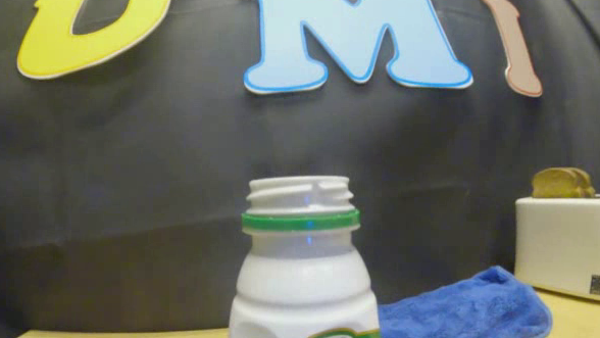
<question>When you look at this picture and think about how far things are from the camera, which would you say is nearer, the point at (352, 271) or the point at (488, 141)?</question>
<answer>The point at (352, 271).</answer>
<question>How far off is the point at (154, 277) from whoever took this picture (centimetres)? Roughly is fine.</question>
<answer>40 cm.</answer>
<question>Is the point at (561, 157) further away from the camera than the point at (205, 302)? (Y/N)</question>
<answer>Y.</answer>
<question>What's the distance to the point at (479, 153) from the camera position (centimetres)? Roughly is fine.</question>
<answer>48 cm.</answer>
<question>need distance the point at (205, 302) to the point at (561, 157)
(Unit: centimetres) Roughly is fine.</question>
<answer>73 cm.</answer>
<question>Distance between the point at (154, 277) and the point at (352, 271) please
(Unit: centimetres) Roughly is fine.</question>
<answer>40 cm.</answer>
